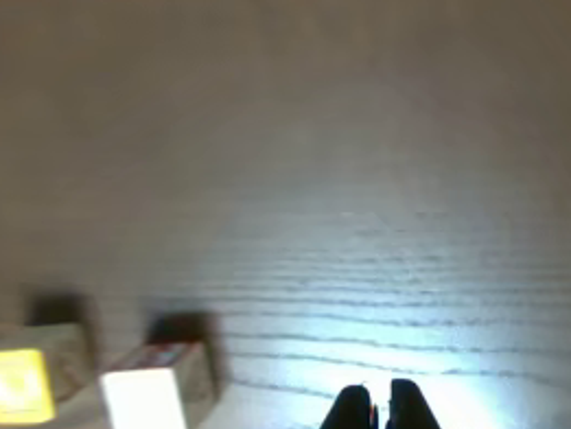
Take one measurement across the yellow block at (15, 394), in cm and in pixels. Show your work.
Actual size ≈ 3.1 cm
Edge pixels: (7, 350), (21, 423)
Apparent size = √((21 - 7)² + (423 - 350)²) = 74 px
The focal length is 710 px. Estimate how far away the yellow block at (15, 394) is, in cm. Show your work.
Depth = focal length × actual size / apparent size = 710 × 3.1 / 74 = 29.7 cm
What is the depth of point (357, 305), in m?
0.281
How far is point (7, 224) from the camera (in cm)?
30.9
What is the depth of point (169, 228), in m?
0.292
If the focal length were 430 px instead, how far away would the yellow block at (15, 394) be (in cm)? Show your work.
Depth = focal length × actual size / apparent size = 430 × 3.1 / 74 = 18.0 cm
